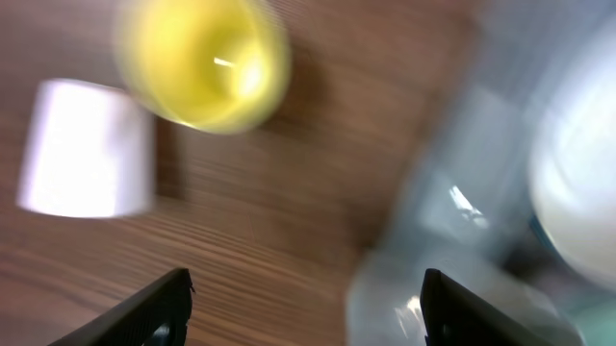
Does this frame include the container? (Y/N)
Answer:
Y
Check: the point at (490, 278) nearer than 20 cm to camera? (Y/N)
Answer:
N
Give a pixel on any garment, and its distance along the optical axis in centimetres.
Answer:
garment not visible
